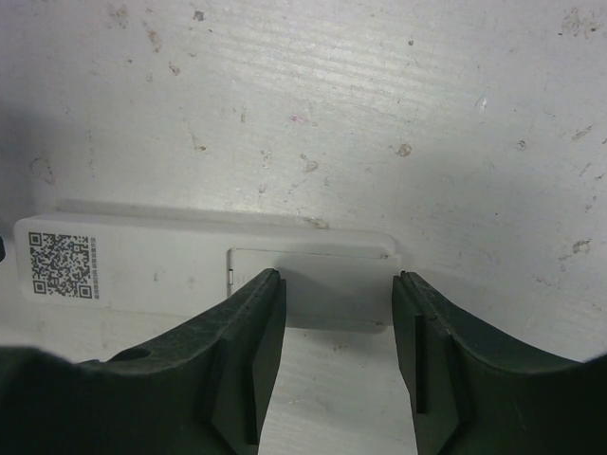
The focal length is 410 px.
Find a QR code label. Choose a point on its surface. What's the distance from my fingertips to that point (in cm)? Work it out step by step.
Where the fingertips would meet: at (338, 277), depth ≈ 14.9 cm
QR code label: at (61, 253), depth ≈ 15.8 cm
Forward = object depth − fingertip depth = 15.8 − 14.9 = 0.9 cm
Right of the fingertips ≈ -10.8 cm
Down from the fingertips ≈ -0.8 cm
Distance = √(forward² + right² + down²) = √(0.9² + (-10.8)² + (-0.8)²) = 10.9 cm
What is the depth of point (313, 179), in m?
0.164
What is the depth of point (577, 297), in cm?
16.2
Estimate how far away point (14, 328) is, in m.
0.193
